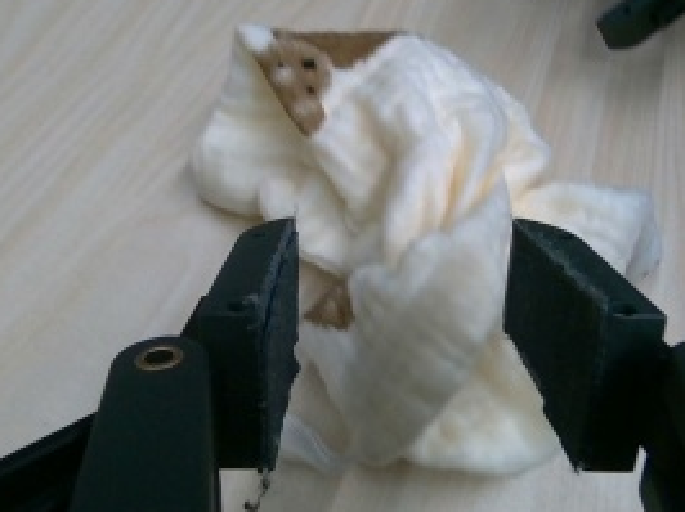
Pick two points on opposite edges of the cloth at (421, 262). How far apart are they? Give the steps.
Actual size ≈ 12.7 cm
Opposite edges: (411, 461), (433, 45)
Size in the image = √((433 − 411)² + (461 − 45)²) = 417 px
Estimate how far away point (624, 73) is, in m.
0.259
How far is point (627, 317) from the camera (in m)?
0.070
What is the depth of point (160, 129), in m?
0.216
